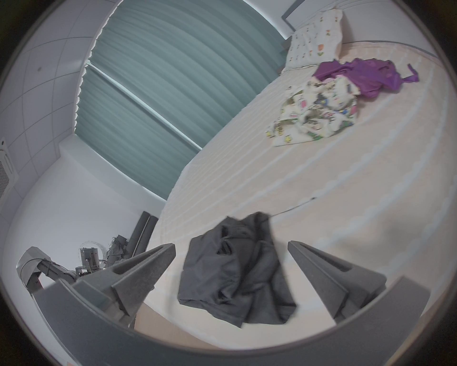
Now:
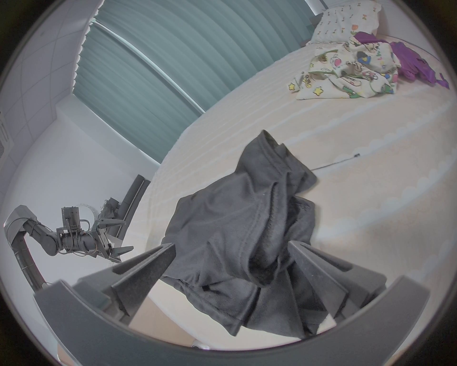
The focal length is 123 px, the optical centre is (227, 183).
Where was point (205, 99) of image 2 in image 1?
[201, 136]
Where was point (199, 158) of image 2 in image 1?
[202, 200]
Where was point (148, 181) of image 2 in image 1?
[154, 218]
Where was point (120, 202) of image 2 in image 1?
[128, 239]
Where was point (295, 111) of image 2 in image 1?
[272, 158]
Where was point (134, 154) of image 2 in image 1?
[138, 192]
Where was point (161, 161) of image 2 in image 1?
[166, 198]
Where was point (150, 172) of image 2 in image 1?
[156, 209]
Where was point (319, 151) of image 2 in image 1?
[287, 196]
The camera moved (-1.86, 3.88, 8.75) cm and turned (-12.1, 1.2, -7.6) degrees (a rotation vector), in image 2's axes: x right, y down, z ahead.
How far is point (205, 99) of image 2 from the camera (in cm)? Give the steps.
Same point in image 1: (201, 136)
Lens distortion: too large to triangulate
Estimated depth ~ 136.9 cm
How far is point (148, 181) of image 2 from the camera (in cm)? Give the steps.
Same point in image 1: (154, 218)
Lens distortion: too large to triangulate
Estimated depth ~ 215.5 cm
